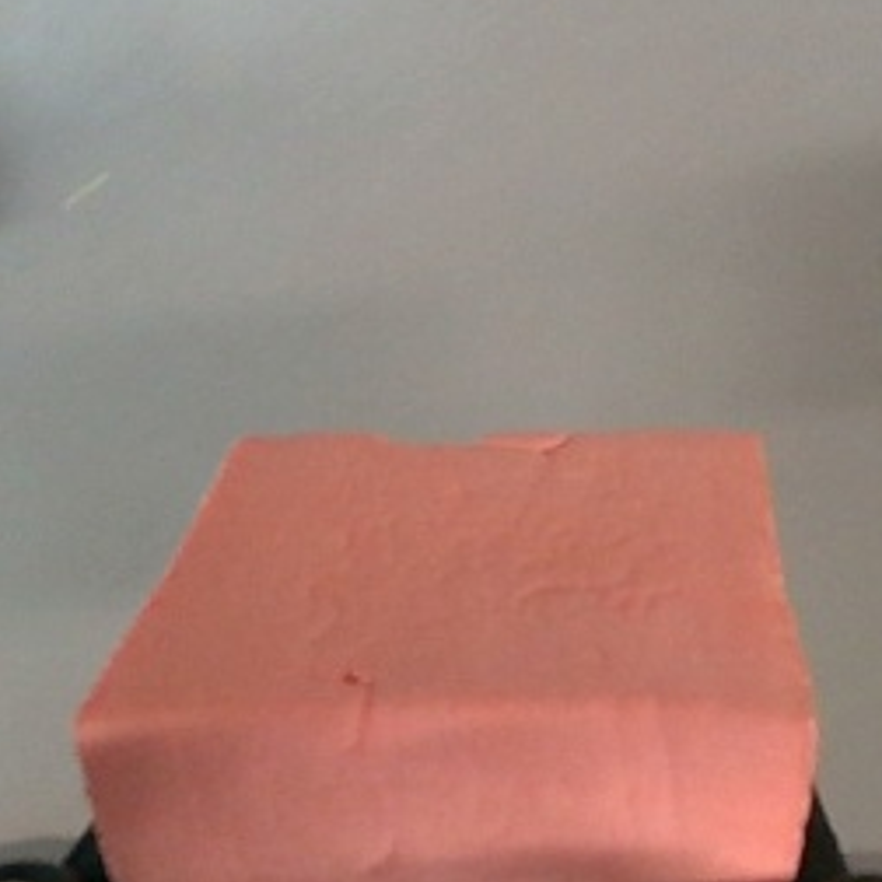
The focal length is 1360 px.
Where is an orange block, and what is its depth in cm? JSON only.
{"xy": [442, 733], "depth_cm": 11.3}
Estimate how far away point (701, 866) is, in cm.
11.5
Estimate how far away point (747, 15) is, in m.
0.305
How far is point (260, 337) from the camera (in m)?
0.345
